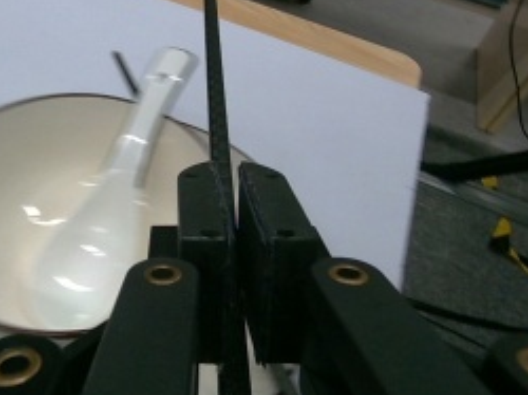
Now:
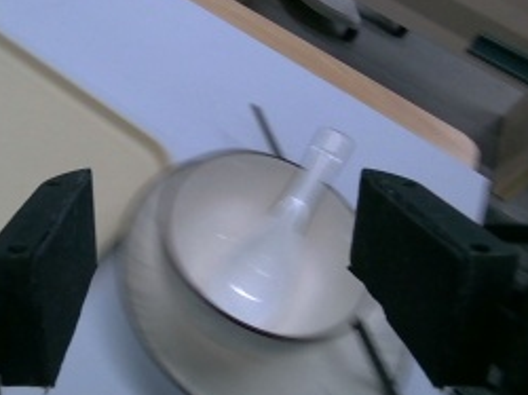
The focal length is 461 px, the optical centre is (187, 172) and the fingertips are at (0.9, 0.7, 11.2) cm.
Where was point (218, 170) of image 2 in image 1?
[7, 124]
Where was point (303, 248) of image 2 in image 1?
[141, 203]
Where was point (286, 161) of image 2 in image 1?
[114, 98]
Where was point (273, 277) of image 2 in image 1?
[108, 253]
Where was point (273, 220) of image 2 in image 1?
[101, 177]
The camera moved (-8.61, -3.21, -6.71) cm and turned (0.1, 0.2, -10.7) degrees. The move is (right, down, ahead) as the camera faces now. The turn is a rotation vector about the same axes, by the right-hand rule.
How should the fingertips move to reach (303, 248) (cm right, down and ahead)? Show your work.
Same point in image 1: (141, 203)
Lens distortion: small
Without the rotation = (141, 203) rotated by (-0.1, -0.2, 10.7) degrees = (134, 195)
Parallax in x = 134 − 303 = -169 px
Pixels from centre = 134 − 187 = -53 px
Depth = (focal length × move right − pixels from centre × move ahead) / parallax = (461 × (-8.61) − (-53) × (-6.71)) / (-169) = (-3969.21 − 355.63) / (-169) = -4324.84 / (-169) = 25.6 cm
Right of the camera = (x − centre x) × depth / focal length = (303 − 187) × 25.6 / 461 = 6.4 cm
Down from the camera = (y − centre y) × depth / focal length = (248 − 172) × 25.6 / 461 = 4.2 cm
From the fingertips = (right, down, depth) − fingertips = (6.4, 4.2, 25.6) − (0.9, 0.7, 11.2) = (5.5, 3.5, 14.4) cm
Between the fingers? no
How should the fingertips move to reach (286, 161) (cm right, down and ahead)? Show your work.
Same point in image 1: (114, 98)
Lens distortion: small
Without the rotation = (114, 98) rotated by (-0.1, -0.2, 10.7) degrees = (127, 86)
Parallax in x = 127 − 286 = -159 px
Pixels from centre = 127 − 187 = -60 px
Depth = (focal length × move right − pixels from centre × move ahead) / parallax = (461 × (-8.61) − (-60) × (-6.71)) / (-159) = (-3969.21 − 402.6) / (-159) = -4371.81 / (-159) = 27.5 cm
Right of the camera = (x − centre x) × depth / focal length = (286 − 187) × 27.5 / 461 = 5.9 cm
Down from the camera = (y − centre y) × depth / focal length = (161 − 172) × 27.5 / 461 = -0.7 cm
From the fingertips = (right, down, depth) − fingertips = (5.9, -0.7, 27.5) − (0.9, 0.7, 11.2) = (5.0, -1.4, 16.3) cm
Between the fingers? no
